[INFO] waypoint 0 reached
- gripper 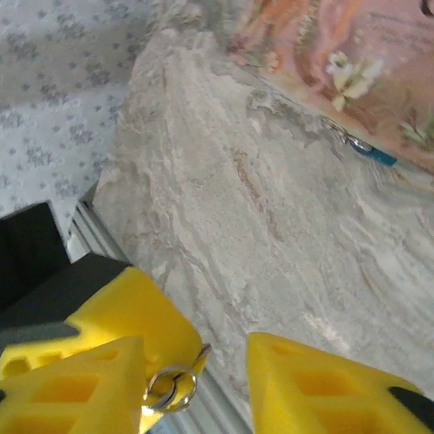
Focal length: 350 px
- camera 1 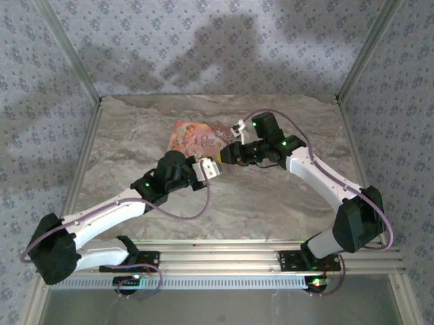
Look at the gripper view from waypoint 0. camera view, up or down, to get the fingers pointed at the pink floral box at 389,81 up
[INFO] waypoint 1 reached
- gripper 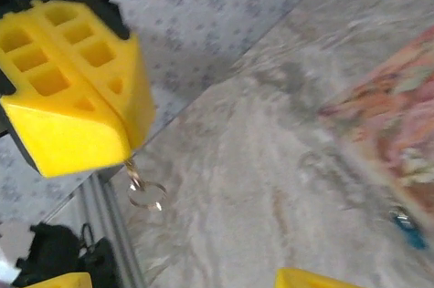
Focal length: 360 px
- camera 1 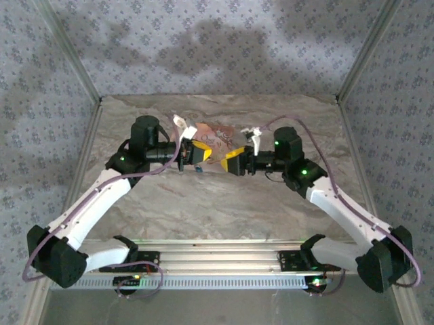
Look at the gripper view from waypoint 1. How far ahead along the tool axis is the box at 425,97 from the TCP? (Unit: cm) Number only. 23
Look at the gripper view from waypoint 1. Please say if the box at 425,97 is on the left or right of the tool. right
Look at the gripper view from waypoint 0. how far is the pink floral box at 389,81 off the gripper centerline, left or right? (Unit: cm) right 10
